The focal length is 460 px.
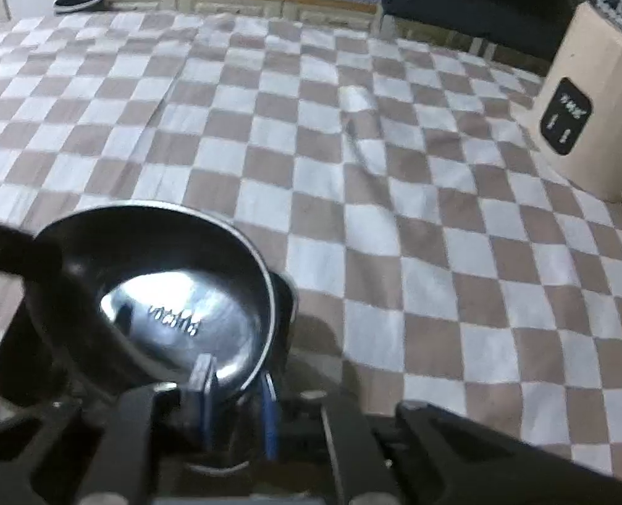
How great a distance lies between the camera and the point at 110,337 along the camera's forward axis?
0.174 meters

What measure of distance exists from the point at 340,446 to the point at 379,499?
0.016 meters

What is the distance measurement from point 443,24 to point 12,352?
5.574 ft

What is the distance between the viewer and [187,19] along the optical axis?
1.600ft

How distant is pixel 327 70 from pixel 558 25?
1843 mm

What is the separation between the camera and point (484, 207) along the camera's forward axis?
35.1cm

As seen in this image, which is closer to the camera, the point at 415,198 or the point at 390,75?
the point at 415,198

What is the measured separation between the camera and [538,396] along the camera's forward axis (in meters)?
0.256

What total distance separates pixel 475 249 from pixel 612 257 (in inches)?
5.83

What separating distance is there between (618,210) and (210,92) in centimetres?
41.3

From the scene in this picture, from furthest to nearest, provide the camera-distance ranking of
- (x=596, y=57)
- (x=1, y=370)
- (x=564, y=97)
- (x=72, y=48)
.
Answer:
(x=72, y=48), (x=564, y=97), (x=596, y=57), (x=1, y=370)

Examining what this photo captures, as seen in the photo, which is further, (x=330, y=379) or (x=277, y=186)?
(x=277, y=186)

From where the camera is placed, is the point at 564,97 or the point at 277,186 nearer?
the point at 277,186

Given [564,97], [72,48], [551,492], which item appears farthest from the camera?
[72,48]

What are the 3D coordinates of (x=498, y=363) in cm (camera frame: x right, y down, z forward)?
(12.0, 6.8, 26.8)

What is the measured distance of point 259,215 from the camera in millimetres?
315

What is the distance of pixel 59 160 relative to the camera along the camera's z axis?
12.78 inches

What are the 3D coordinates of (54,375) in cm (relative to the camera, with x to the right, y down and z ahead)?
(-11.3, 5.5, 17.7)

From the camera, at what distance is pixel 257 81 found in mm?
418

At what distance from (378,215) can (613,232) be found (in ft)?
0.785

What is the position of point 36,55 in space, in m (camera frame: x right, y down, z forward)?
(-0.305, -0.232, 0.423)

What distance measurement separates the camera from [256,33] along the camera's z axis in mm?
473

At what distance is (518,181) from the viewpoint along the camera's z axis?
379 millimetres
